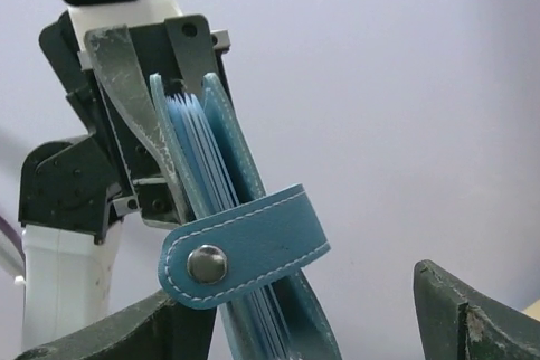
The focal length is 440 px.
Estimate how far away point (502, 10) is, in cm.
61.9
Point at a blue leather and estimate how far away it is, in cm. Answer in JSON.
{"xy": [271, 235], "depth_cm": 11.2}
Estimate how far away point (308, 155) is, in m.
0.643
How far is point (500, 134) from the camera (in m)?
0.667
